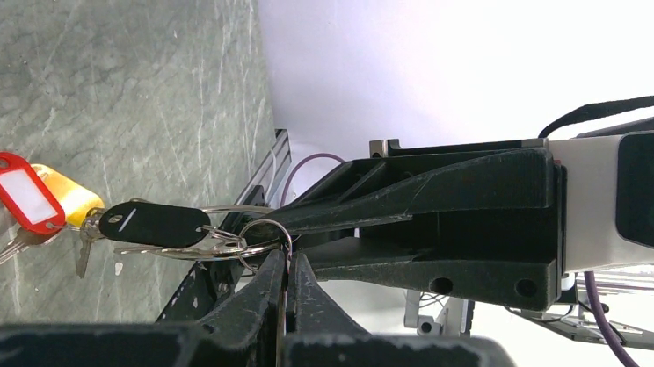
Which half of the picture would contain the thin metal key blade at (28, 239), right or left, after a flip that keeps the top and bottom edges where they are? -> Right
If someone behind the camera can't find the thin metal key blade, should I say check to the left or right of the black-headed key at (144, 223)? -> Left
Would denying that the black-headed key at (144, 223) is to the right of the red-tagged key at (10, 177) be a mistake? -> Yes
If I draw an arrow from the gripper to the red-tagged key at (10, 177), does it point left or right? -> Left
